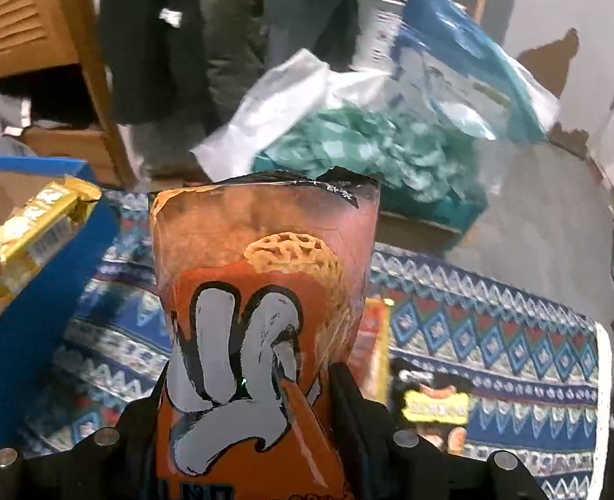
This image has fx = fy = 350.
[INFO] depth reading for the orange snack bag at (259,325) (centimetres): 9.0
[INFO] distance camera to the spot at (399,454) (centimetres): 6.9
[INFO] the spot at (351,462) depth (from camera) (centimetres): 7.4
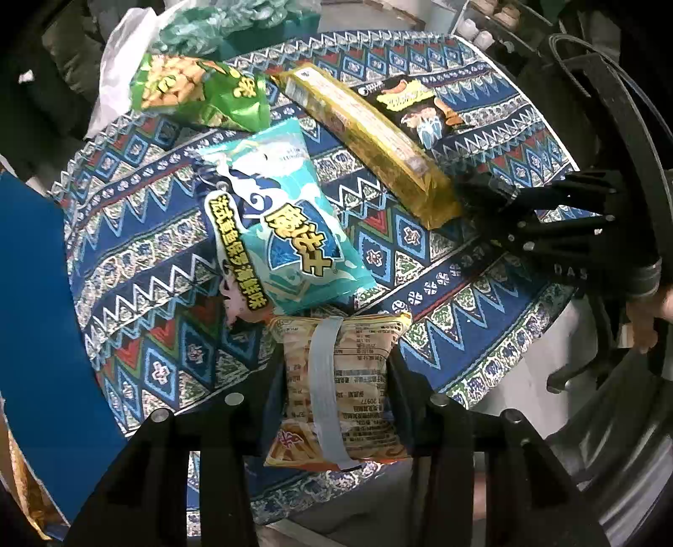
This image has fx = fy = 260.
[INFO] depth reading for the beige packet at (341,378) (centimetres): 8.8
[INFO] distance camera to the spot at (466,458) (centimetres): 4.8
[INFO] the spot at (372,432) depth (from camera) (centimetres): 8.3
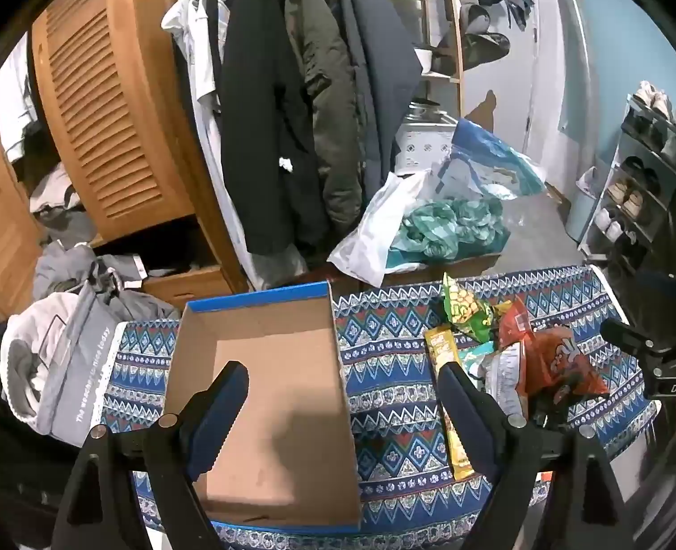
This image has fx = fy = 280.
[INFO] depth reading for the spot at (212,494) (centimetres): 26.2
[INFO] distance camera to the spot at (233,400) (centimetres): 8.9
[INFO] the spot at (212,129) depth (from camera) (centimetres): 50.7
